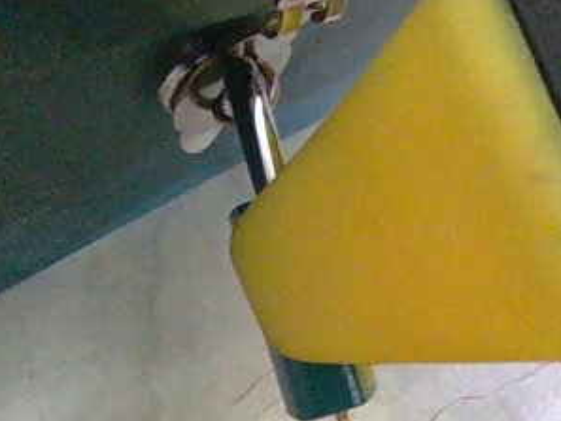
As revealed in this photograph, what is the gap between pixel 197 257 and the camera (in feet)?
0.45

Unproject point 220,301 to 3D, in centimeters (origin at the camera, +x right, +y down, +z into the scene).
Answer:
(-1.1, 1.6, 13.4)

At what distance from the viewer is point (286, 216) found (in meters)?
0.07

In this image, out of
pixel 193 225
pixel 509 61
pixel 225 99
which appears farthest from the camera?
pixel 193 225

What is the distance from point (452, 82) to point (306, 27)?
0.05m

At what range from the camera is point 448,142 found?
2.29 inches

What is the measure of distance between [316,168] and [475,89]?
0.059ft

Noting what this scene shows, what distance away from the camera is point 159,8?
73 mm

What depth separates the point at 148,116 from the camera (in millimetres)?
96

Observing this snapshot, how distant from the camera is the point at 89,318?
0.12m

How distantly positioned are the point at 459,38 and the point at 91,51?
0.115 ft

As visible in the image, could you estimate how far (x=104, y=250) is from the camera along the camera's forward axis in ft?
0.42

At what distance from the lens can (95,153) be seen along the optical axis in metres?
0.09

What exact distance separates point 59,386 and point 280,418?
0.124ft

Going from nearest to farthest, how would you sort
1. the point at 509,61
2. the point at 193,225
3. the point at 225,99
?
the point at 509,61, the point at 225,99, the point at 193,225

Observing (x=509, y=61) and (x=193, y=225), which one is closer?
(x=509, y=61)

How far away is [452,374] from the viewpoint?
15.9 cm

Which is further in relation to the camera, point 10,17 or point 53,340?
point 53,340

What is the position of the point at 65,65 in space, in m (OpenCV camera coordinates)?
(-0.019, -0.013, 0.071)

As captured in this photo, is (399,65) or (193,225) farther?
(193,225)

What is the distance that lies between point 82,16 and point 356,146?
0.03 metres

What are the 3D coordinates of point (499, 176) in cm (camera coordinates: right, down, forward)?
(1.7, -0.3, 5.6)

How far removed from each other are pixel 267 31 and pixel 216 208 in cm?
5.7
